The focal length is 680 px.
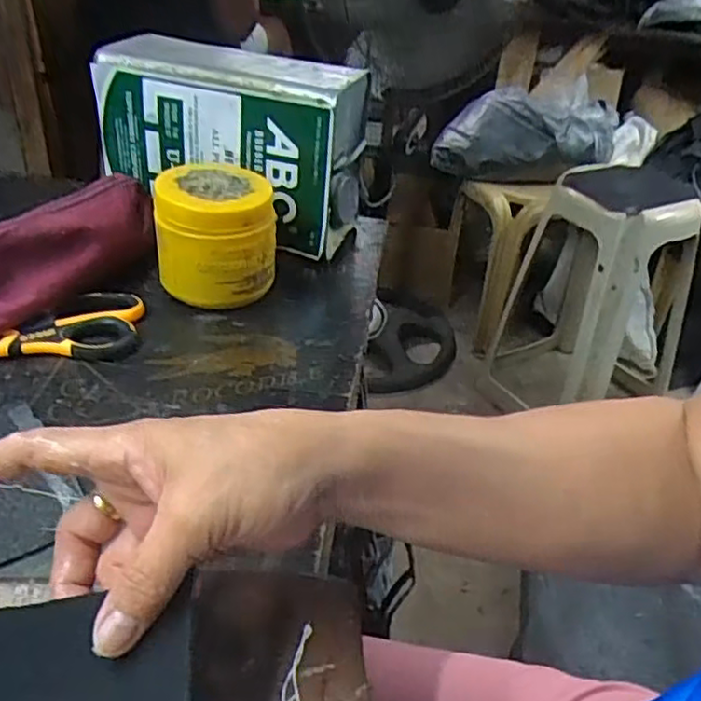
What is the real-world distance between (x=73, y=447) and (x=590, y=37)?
171.6cm

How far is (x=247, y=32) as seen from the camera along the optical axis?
78.70 inches

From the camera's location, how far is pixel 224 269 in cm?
53.3

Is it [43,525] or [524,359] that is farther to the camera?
[524,359]

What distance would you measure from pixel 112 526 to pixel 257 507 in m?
0.08

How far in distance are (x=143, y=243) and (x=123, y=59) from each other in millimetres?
170

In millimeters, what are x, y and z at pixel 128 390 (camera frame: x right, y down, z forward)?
(-154, 27, 471)

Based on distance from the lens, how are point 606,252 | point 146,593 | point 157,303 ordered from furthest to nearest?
point 606,252
point 157,303
point 146,593

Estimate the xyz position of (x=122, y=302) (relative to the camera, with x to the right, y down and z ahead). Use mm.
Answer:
(-183, -39, 546)

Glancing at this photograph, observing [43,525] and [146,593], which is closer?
[146,593]

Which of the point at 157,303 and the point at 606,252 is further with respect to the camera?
the point at 606,252

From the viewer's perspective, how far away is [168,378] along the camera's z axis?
0.48m

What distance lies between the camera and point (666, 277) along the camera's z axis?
1723mm

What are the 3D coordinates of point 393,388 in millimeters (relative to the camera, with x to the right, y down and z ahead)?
(104, 90, 1629)

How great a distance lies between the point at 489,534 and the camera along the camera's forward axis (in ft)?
1.01

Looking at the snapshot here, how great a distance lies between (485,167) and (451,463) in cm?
142.6

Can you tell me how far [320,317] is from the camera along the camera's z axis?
56.0cm

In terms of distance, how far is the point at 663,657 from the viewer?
1.881 ft

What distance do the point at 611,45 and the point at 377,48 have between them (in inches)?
28.14

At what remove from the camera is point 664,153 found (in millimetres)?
1528

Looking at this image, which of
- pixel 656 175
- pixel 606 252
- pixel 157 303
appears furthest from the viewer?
pixel 656 175

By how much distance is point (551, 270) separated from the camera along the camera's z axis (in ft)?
5.96

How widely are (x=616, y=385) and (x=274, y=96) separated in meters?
1.25
